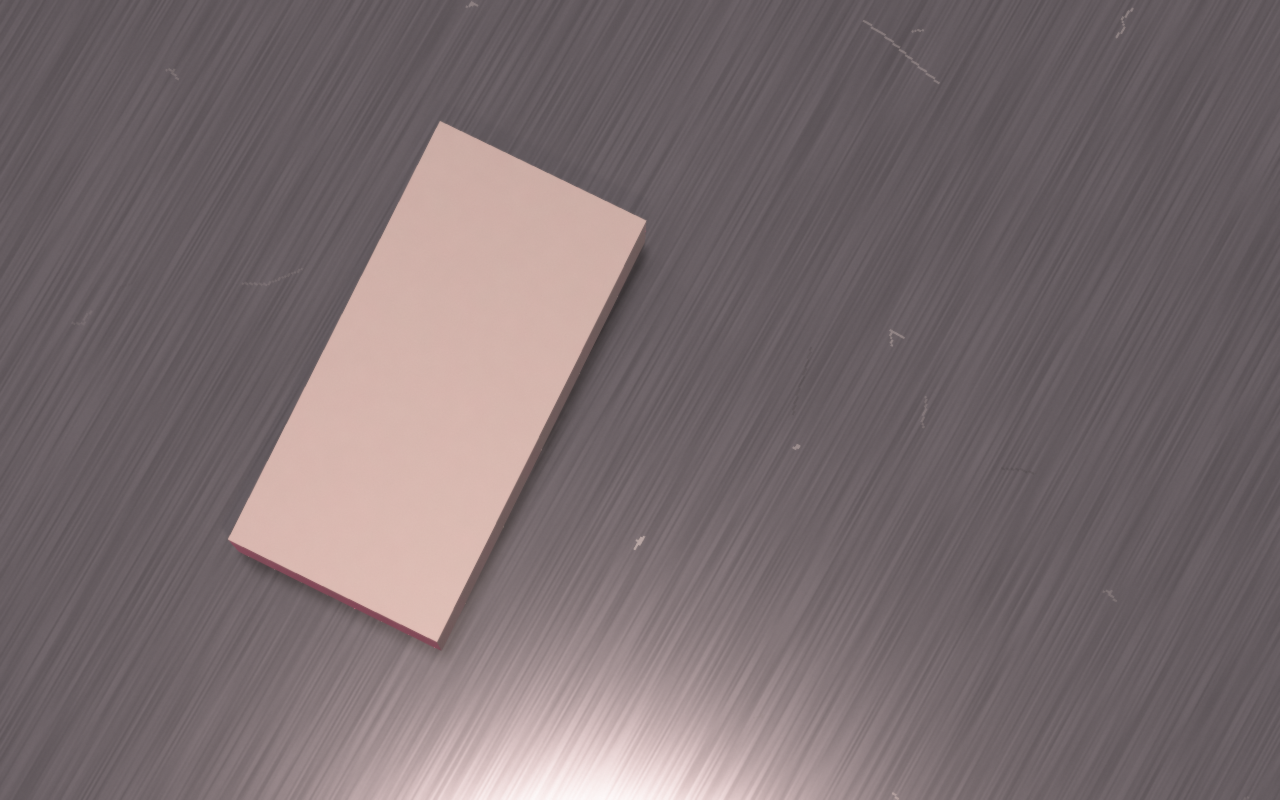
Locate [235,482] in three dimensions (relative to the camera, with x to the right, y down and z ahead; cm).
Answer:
(-9.0, 1.8, 87.2)

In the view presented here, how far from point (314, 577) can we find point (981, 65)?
0.191 metres

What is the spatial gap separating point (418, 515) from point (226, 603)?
5.3 centimetres

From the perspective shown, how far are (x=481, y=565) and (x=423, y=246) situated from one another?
0.071 meters

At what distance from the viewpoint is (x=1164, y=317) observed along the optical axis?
34.63 inches

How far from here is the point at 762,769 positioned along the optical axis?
2.836 feet

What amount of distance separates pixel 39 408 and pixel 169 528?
0.040 metres

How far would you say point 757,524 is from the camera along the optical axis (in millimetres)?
872

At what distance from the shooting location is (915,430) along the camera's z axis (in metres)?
0.875

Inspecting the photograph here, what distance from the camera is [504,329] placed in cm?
85.2

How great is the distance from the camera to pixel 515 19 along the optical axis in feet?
2.912

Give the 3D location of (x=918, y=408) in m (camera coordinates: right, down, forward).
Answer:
(0.062, 0.002, 0.876)

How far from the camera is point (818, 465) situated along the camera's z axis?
87.4 centimetres

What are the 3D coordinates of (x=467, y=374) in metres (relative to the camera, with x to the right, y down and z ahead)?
(-0.037, -0.006, 0.850)

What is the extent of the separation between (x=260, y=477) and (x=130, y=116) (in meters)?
0.094

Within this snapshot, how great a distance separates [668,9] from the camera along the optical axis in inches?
34.97

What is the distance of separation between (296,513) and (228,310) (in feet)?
0.189

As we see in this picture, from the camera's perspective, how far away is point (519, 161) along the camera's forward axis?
85.7 cm
